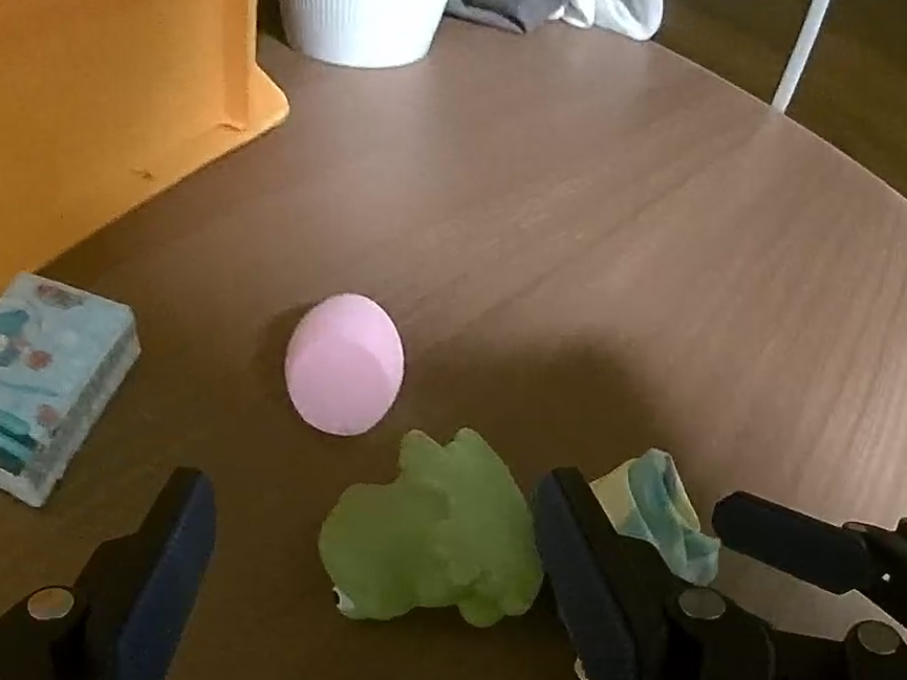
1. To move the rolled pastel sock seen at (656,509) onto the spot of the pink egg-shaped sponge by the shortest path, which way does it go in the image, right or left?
Left.
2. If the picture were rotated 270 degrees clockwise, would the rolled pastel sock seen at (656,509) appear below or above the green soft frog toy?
Above.
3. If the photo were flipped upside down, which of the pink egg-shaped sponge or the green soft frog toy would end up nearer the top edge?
The green soft frog toy.
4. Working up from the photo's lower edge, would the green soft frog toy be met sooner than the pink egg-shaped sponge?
Yes.
